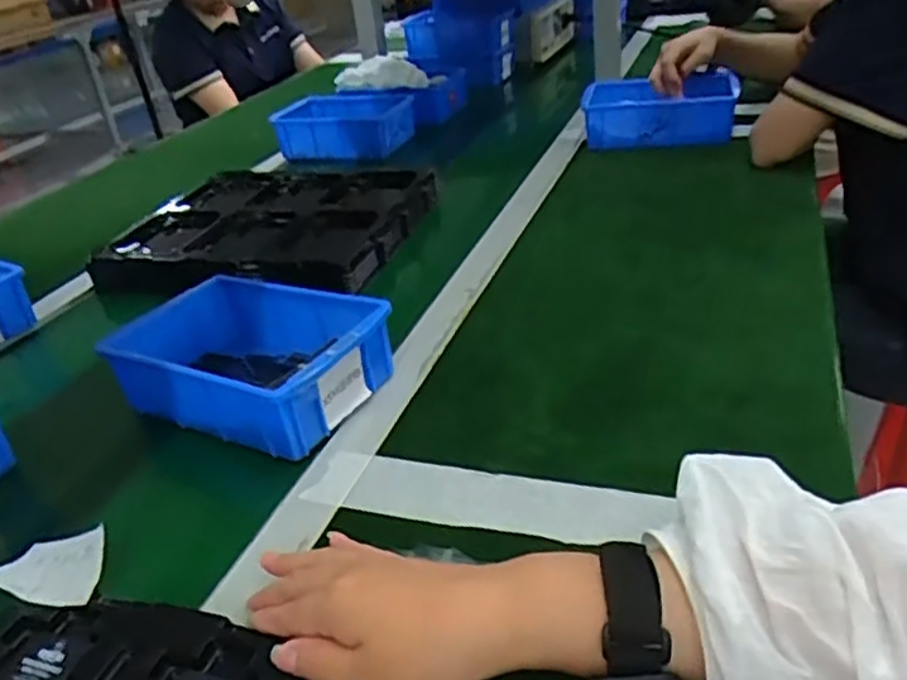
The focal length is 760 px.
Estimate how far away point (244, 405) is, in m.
0.551
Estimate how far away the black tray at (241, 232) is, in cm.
87.2
